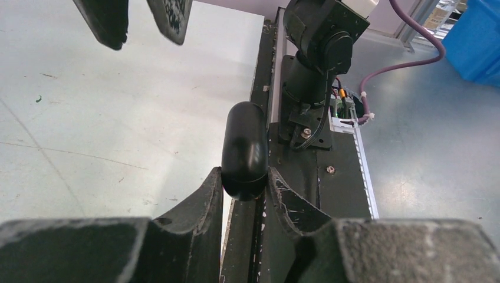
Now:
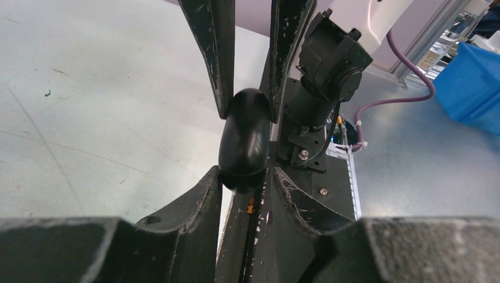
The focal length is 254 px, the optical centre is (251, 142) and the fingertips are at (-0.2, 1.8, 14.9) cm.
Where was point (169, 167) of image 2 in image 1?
[167, 161]
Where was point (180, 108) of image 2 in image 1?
[174, 100]
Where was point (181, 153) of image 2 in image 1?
[178, 145]
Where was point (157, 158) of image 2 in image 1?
[154, 152]
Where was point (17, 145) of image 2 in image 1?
[13, 154]
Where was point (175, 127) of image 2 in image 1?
[170, 119]
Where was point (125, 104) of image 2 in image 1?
[117, 102]
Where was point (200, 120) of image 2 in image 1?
[196, 110]
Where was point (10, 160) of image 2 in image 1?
[8, 169]
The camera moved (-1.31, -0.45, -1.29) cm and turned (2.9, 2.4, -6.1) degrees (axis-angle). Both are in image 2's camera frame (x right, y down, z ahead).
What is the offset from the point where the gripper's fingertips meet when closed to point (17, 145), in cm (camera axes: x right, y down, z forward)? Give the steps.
Match in image 1: (13, 154)
Lens distortion: small
With the camera's turn undone = (13, 154) rotated by (-2.9, -2.4, 6.1) degrees = (-9, 141)
Disparity in x = -9 − 17 = -26 px
Pixels from centre = -9 − 251 = -260 px
Depth = (focal length × move right − pixels from centre × move ahead) ÷ disparity = (254 × (-1.31) − (-260) × (-1.29)) ÷ (-26) = (-332.74 − 335.4) ÷ (-26) = -668.14 ÷ (-26) = 25.7 cm
Right of the camera ≈ -24.0 cm
Down from the camera ≈ 0.3 cm
Offset = (right, down, depth) − fingertips = (-24.0, 0.3, 25.7) − (-0.2, 1.8, 14.9) = (-23.8, -1.5, 10.8) cm
If I closed now, would that point be between the fingertips? no
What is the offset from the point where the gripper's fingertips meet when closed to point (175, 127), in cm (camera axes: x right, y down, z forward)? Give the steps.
Match in image 1: (170, 119)
Lens distortion: small
With the camera's turn undone = (170, 119) rotated by (-2.9, -2.4, 6.1) degrees = (161, 123)
Disparity in x = 161 − 175 = -14 px
Pixels from centre = 161 − 251 = -90 px
Depth = (focal length × move right − pixels from centre × move ahead) ÷ disparity = (254 × (-1.31) − (-90) × (-1.29)) ÷ (-14) = (-332.74 − 116.1) ÷ (-14) = -448.84 ÷ (-14) = 32.1 cm
Right of the camera = (x − centre x) × depth ÷ focal length = (175 − 251) × 32.1 ÷ 254 = -9.6 cm
Down from the camera = (y − centre y) × depth ÷ focal length = (127 − 142) × 32.1 ÷ 254 = -1.9 cm
Offset = (right, down, depth) − fingertips = (-9.6, -1.9, 32.1) − (-0.2, 1.8, 14.9) = (-9.4, -3.7, 17.2) cm
If I closed now, would that point be between the fingertips? no
